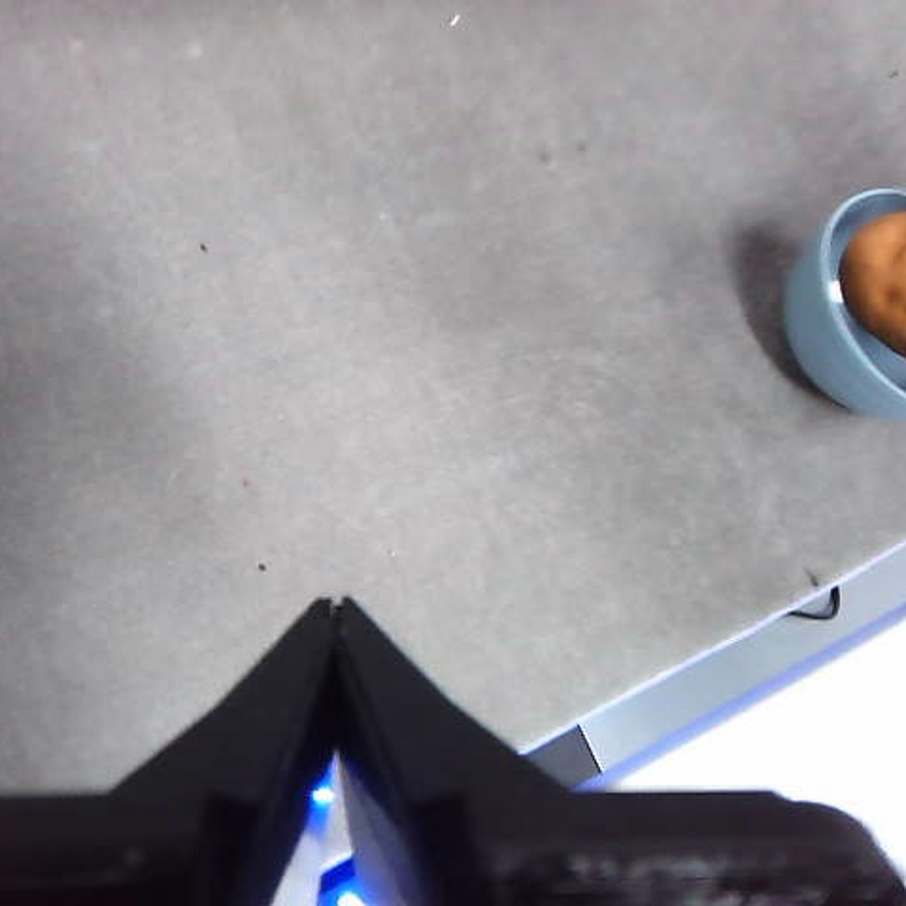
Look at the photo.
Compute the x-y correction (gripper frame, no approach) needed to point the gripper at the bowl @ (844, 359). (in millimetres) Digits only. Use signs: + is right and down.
[240, 29]

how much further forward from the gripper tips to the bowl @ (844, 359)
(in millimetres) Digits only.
291

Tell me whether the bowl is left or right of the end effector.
right

